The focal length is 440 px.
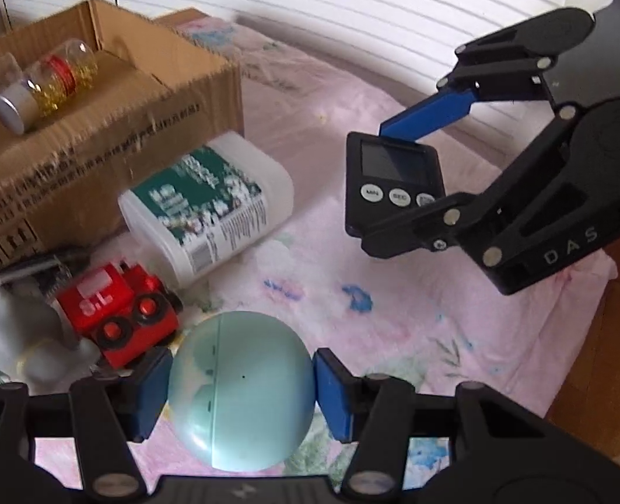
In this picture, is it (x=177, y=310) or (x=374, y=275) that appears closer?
(x=177, y=310)

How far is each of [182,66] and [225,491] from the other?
0.985 ft

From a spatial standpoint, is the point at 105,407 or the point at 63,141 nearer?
the point at 105,407

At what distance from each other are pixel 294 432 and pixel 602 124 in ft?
0.495

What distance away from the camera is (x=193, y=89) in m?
0.227

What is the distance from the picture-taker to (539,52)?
167mm

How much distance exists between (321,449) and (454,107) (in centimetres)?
18.0

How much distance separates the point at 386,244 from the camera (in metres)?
0.187

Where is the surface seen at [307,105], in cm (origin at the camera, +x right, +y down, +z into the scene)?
(0.0, -12.2, 35.1)

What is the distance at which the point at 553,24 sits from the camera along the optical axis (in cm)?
17.0

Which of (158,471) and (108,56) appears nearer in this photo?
(158,471)

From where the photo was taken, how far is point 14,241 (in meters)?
0.191

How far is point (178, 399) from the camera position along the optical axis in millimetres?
126

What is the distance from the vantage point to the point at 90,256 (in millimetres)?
228

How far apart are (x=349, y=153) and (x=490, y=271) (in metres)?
0.108

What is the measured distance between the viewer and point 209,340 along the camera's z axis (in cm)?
13.4

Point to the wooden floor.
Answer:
(598, 378)

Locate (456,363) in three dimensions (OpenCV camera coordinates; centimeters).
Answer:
(8.1, 6.0, 22.3)
